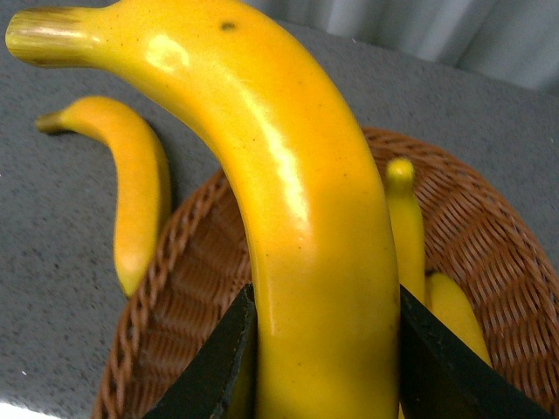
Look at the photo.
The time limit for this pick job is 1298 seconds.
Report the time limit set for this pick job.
The time limit for this pick job is 1298 seconds.
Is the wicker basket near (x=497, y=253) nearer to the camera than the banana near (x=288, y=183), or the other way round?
The banana
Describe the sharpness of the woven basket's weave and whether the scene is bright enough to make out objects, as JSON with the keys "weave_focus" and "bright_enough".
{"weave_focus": "slightly soft", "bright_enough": true}
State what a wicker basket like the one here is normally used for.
Holding or carrying items
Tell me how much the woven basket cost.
I can't tell the basket's price from a photo.
